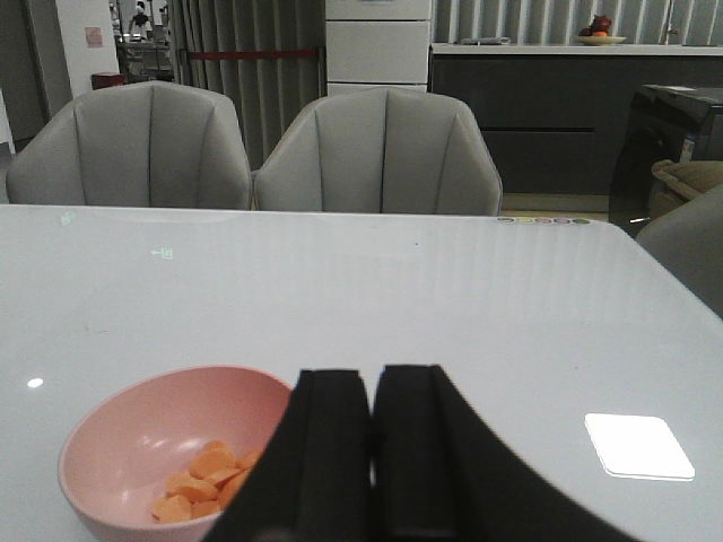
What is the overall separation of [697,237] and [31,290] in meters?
0.817

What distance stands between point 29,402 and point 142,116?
886 mm

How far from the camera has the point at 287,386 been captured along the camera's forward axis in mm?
360

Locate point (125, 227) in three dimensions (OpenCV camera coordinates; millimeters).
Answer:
(-345, -45, 830)

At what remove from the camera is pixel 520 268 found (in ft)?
2.271

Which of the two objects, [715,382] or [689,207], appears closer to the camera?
[715,382]

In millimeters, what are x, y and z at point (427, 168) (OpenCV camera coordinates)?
(140, -181, 1125)

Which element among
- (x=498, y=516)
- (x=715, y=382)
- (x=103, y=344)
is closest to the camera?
(x=498, y=516)

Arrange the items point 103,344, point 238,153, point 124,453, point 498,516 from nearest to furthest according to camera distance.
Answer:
point 498,516 → point 124,453 → point 103,344 → point 238,153

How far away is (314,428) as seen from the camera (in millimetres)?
90

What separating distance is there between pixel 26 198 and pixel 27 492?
2.974 feet

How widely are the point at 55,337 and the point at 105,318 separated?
0.048m

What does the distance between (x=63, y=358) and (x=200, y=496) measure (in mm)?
246

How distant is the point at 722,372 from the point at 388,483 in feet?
1.662

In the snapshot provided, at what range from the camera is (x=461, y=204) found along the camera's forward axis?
3.513 feet

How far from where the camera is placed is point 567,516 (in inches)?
2.63

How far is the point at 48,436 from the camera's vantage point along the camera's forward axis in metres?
0.404

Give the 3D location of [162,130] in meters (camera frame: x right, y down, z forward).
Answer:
(-0.417, -0.271, 1.188)

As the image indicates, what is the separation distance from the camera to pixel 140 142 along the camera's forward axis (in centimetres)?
119.8

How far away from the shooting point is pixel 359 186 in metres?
1.170

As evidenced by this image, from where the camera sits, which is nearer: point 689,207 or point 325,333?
point 325,333

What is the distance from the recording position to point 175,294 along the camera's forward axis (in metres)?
0.622
